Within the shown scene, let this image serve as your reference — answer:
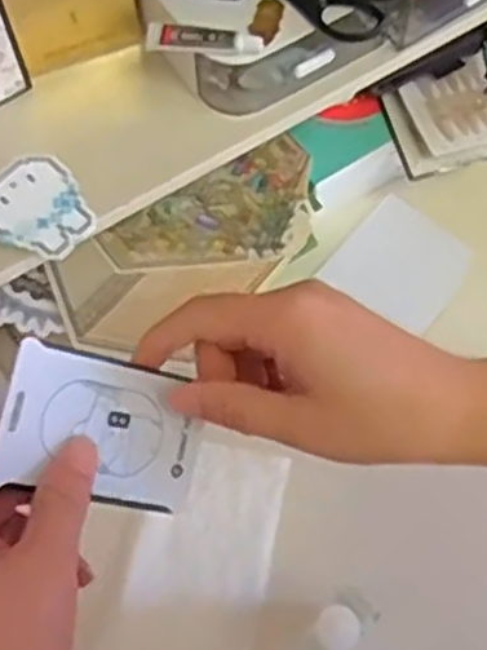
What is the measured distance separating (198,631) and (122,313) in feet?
0.663

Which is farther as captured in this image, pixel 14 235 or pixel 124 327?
pixel 124 327

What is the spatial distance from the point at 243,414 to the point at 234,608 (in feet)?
0.918

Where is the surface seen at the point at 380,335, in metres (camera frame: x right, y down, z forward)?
(0.051, 0.004, 0.350)

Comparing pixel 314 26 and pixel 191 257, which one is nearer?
pixel 314 26

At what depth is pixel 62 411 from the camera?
0.349 meters

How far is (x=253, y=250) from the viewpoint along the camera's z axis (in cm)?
63.0

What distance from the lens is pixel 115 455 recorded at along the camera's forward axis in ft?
1.191

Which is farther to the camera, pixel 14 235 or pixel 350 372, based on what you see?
pixel 14 235

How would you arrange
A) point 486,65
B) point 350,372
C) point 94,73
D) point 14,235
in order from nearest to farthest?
point 350,372
point 14,235
point 94,73
point 486,65

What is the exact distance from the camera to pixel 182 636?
1.943 ft

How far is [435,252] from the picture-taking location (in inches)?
27.41

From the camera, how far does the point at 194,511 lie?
62.0 centimetres

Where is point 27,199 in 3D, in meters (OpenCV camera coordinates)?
(-0.125, -0.073, 0.538)

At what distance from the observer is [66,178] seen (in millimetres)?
547

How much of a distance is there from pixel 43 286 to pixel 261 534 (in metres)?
0.216

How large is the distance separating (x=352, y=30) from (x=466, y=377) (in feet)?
0.855

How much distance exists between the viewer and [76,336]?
1.940ft

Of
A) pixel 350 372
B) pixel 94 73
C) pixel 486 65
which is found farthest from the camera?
pixel 486 65

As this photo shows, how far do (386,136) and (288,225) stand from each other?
0.359ft

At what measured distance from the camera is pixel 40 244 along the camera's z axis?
20.92 inches

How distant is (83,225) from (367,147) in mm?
246

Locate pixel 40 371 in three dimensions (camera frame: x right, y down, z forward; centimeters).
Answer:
(-7.4, 1.7, 34.4)
